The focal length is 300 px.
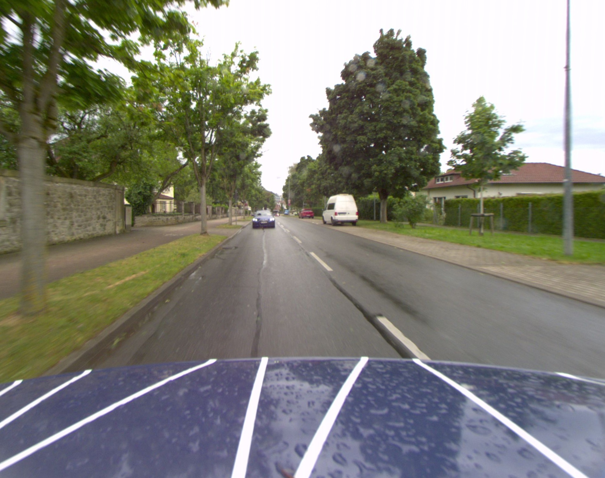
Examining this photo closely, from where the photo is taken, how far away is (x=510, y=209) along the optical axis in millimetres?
18121

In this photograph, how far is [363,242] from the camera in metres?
13.8

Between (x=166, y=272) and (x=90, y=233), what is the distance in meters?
7.04

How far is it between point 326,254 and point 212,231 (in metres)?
11.6

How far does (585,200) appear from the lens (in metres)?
14.1

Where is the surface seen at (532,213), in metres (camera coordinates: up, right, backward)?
(1.40, 11.44, -16.58)

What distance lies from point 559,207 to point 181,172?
947 inches

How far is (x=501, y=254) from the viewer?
10073 millimetres

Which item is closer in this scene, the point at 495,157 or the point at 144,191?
the point at 495,157

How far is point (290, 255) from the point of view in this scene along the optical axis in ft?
33.9

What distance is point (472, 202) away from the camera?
2106cm

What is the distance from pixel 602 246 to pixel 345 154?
14.7 m

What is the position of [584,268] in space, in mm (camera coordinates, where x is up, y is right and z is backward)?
(-632, 6458, -7916)

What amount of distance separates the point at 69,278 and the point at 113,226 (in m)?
8.38

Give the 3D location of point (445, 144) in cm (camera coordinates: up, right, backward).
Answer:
(702, 1029, -2268)

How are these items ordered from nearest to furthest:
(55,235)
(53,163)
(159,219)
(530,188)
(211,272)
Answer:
(211,272), (55,235), (53,163), (159,219), (530,188)

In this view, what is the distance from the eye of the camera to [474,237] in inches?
556

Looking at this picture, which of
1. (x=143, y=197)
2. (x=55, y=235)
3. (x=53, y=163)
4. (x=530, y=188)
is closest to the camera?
(x=55, y=235)

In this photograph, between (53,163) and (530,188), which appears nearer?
(53,163)

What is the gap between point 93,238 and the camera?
1154 centimetres

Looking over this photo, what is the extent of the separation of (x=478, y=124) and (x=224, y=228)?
54.8 feet

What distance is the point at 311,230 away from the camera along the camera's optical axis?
20157mm

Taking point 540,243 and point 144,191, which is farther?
point 144,191
